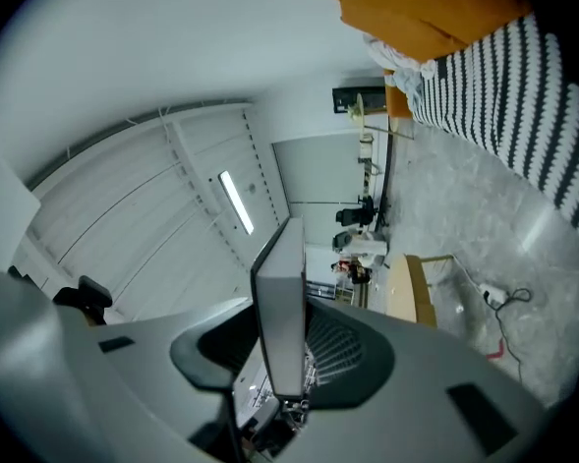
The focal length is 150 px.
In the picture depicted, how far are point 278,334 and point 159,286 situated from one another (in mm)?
2085

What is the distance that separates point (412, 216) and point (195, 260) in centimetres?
293.4

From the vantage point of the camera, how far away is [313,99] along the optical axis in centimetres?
196.0

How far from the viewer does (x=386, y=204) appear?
2615 mm

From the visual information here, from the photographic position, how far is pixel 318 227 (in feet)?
13.650

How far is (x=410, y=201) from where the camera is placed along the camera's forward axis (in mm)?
1604

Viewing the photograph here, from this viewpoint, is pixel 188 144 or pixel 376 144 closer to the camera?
pixel 188 144

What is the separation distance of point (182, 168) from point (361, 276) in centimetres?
444.9

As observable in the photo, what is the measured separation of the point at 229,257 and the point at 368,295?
11.570ft

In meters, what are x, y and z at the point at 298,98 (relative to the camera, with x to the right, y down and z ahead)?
(0.183, -2.277, 2.006)

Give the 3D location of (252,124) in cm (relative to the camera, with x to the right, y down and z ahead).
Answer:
(-74.7, -219.8, 254.9)

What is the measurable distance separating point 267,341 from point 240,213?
2254mm

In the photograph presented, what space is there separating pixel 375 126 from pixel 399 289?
2466mm

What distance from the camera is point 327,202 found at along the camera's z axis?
11.555 ft

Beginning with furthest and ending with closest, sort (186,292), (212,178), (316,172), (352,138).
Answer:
(316,172)
(352,138)
(212,178)
(186,292)

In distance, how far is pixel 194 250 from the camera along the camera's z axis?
1.827m

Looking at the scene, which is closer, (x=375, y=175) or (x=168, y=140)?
(x=168, y=140)

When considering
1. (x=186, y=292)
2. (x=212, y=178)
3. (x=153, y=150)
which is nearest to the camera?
(x=153, y=150)

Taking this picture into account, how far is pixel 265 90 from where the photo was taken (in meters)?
1.933

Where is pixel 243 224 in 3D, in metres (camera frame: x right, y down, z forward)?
(-0.740, -0.108, 2.293)

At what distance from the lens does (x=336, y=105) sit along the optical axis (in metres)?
1.642

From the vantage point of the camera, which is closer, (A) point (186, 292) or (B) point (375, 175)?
(A) point (186, 292)

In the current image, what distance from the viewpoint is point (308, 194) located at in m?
3.540
